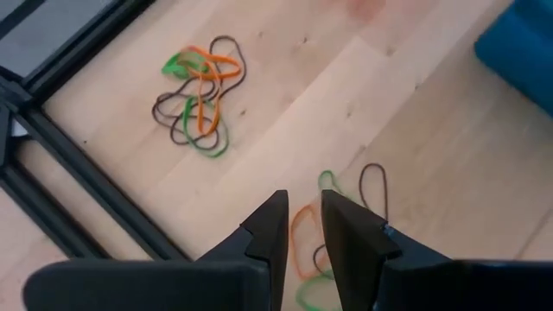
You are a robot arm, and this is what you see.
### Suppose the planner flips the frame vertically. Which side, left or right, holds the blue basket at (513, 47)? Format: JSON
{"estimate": "right"}

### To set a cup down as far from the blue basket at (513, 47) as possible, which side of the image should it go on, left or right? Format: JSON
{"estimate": "left"}

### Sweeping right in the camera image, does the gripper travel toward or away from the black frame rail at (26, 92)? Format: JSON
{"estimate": "away from"}

